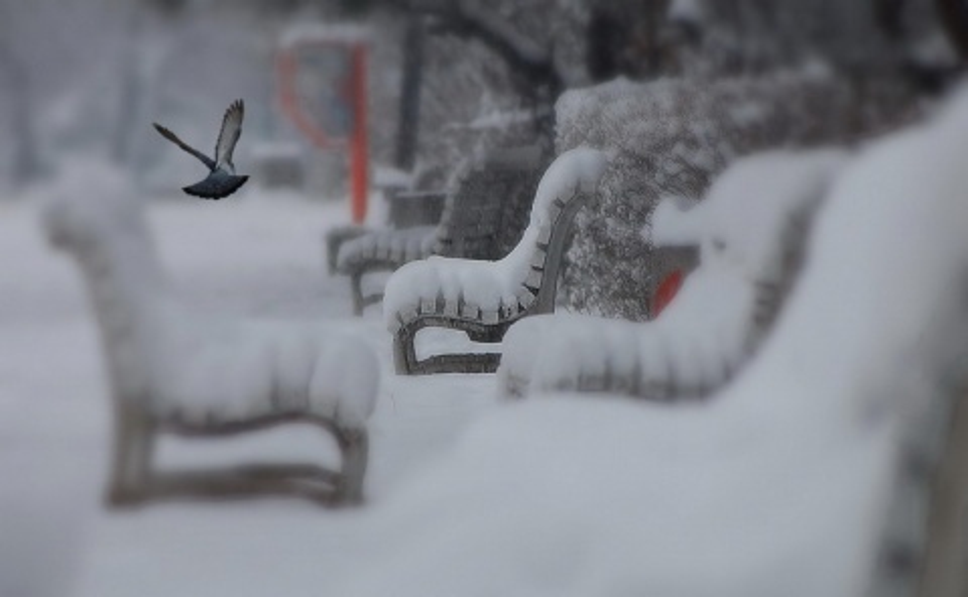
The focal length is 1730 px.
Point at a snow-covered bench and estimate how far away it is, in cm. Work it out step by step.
Pixel: (704, 303)
Edge pixels: (515, 396), (841, 162)
Size in the image = sqrt((841 - 515)**2 + (396 - 162)**2) = 401 px
Physical size ~ 112.8 cm
Distance = focal length * physical size / size in the image = 1730 * 112.8 / 401 = 486.6 cm
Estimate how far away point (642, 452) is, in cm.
478.3
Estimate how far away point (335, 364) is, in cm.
493.3
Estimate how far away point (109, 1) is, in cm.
467.0
